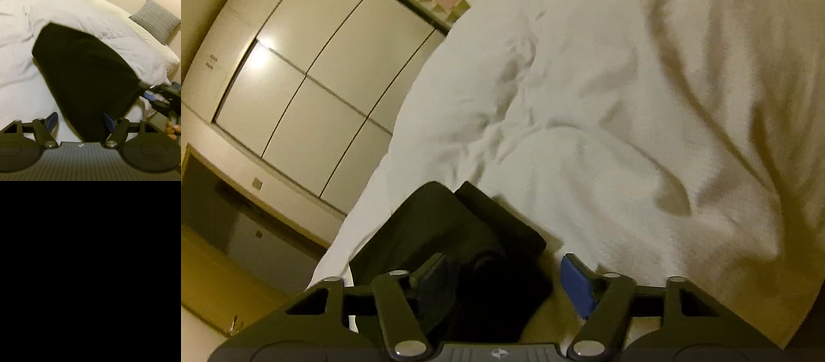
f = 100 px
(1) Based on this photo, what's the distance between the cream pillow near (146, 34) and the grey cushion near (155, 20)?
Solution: About 193 mm
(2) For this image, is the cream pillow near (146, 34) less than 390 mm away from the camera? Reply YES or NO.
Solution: NO
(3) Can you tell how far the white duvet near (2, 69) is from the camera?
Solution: About 165 mm
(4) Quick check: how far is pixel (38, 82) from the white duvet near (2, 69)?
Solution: About 96 mm
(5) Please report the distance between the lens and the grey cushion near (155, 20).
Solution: About 642 mm
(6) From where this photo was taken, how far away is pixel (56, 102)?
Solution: About 186 mm
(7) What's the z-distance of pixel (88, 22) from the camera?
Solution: About 435 mm
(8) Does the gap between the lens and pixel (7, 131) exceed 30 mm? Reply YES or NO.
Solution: YES
